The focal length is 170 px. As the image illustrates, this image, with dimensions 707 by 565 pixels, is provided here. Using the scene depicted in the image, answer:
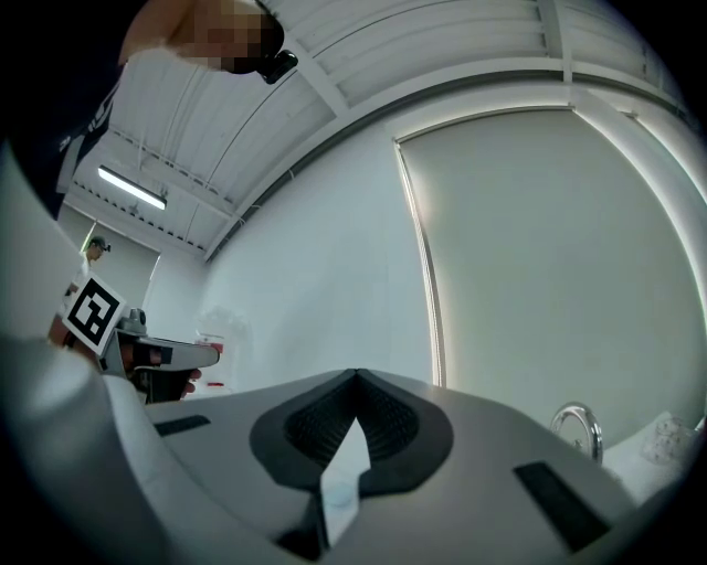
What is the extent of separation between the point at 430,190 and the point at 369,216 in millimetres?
399

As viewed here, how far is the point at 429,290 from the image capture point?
0.451 m

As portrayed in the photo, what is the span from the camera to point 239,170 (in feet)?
5.050

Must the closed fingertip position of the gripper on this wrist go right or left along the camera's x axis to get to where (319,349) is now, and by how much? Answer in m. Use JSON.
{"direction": "left", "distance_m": 0.120}

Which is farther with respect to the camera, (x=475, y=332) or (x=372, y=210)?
(x=372, y=210)

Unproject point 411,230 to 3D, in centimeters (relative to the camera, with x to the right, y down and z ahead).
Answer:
(19.1, -18.3, 54.1)

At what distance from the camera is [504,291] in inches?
18.01

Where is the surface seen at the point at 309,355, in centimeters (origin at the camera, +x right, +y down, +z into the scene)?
(-16.8, 26.6, 57.2)

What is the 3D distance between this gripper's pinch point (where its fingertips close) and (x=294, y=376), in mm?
610

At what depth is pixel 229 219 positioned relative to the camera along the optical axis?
2.017 meters

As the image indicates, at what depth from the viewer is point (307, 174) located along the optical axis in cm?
133.9

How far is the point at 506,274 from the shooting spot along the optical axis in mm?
468

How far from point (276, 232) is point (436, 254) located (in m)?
1.108

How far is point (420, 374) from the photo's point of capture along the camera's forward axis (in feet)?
1.214

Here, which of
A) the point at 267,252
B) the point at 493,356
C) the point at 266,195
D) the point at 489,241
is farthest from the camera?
the point at 266,195

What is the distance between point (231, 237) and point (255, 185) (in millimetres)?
1052

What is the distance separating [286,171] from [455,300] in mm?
1912

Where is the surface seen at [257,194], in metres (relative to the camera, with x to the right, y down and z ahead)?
(-1.171, -1.065, 1.697)

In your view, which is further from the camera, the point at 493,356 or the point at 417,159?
the point at 417,159

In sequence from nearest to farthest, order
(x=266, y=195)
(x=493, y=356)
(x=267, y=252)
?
1. (x=493, y=356)
2. (x=267, y=252)
3. (x=266, y=195)

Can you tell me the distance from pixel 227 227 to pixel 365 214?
260.1 cm

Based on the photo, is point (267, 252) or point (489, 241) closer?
point (489, 241)

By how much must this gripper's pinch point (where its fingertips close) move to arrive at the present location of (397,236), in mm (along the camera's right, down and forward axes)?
(151, -216, 454)

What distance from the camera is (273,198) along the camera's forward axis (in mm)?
1663

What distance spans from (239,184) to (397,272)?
7.797 ft

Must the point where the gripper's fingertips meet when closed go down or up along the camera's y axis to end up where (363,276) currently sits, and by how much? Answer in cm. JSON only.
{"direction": "up", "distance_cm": 7.7}

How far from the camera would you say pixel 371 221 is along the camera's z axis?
2.147 feet
